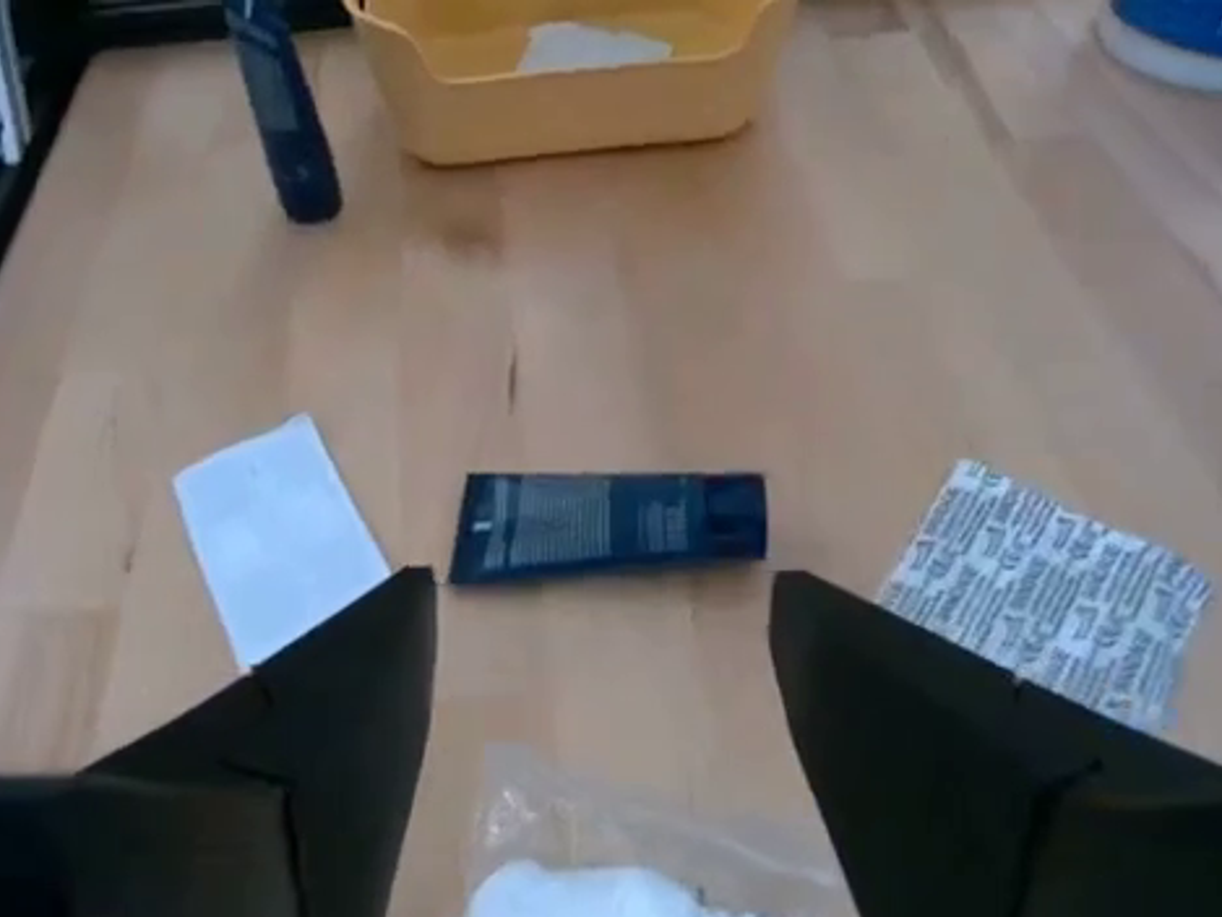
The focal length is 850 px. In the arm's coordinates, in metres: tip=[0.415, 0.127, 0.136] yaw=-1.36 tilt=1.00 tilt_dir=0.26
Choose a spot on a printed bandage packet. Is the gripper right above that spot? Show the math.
Printed bandage packet: pixel (1053, 595)
Where the gripper would land: (615, 861)
Offset right in the image ≈ 0.142 m
Offset up in the image ≈ 0.077 m
Image right, in the arm's axes = (cos(yaw), sin(yaw)) = (cos(-1.36), sin(-1.36)) = (0.209, -0.978)
Image up, in the arm's axes = (-sin(yaw), cos(yaw)) = (0.978, 0.209)
Move = offset right * image right + offset up * image up = 0.142 * (0.209, -0.978) + 0.077 * (0.978, 0.209) = (0.105, -0.123) m
Goal = tip + move = (0.415, 0.127) + (0.105, -0.123) = (0.520, 0.004) m
Distance to move = sqrt(0.105^2 + (-0.123)^2) = 0.162 m
Lined up (within 0.02 m)? 0.162 >= 0.02, so no
